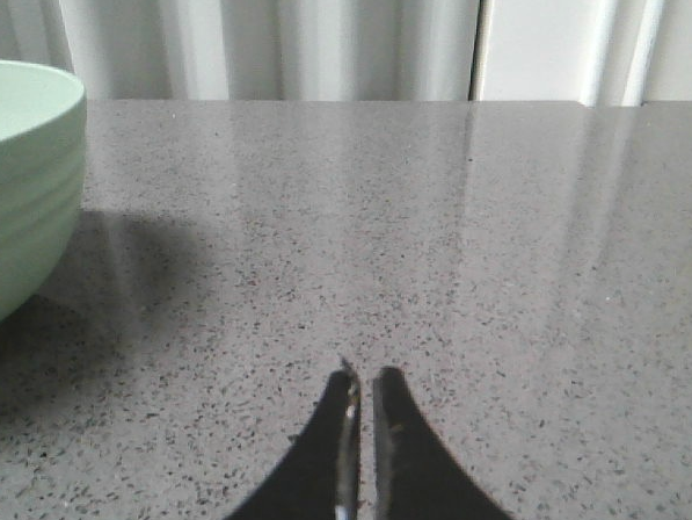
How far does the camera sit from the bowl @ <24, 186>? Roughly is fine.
8 inches.

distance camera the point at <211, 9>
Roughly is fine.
23 inches.

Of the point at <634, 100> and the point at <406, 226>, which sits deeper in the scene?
The point at <634, 100>.

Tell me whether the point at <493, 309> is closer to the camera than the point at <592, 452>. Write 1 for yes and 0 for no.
0

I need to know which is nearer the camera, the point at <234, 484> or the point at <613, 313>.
The point at <234, 484>.

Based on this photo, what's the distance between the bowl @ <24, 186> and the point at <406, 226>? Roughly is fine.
8 inches.

